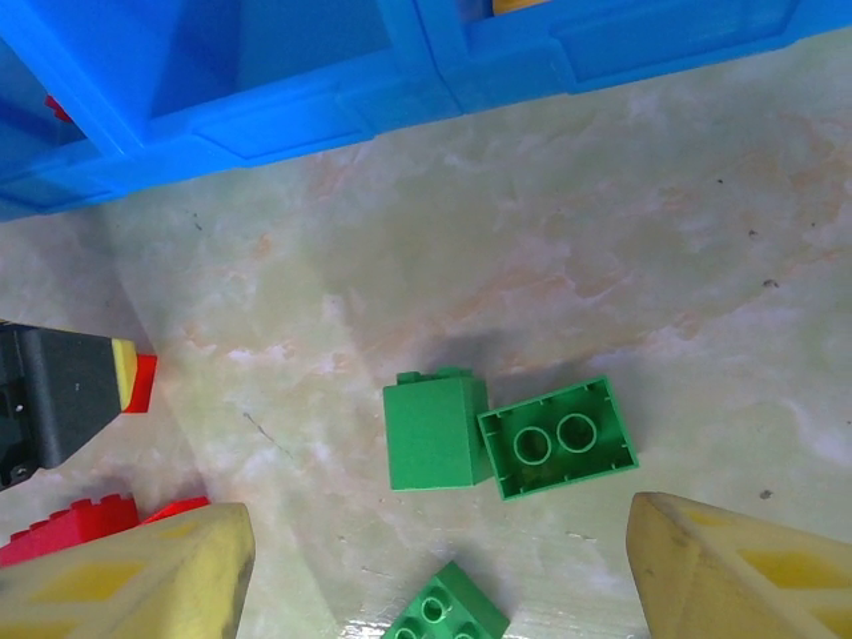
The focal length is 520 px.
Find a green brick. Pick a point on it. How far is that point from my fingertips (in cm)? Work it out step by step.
Where the fingertips would meet: pixel (439, 523), depth ~ 9.3 cm
Green brick: pixel (561, 438), depth ~ 17.9 cm
Ahead = object depth - fingertip depth = 17.9 - 9.3 = 8.6 cm
Right of the fingertips ~ 4.4 cm
Down from the fingertips ~ 0.4 cm
Distance = sqrt(ahead**2 + right**2 + down**2) = sqrt(8.6**2 + 4.4**2 + 0.4**2) = 9.7 cm
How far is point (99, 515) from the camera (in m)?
0.257
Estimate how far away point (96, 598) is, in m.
0.065
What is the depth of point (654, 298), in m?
0.194
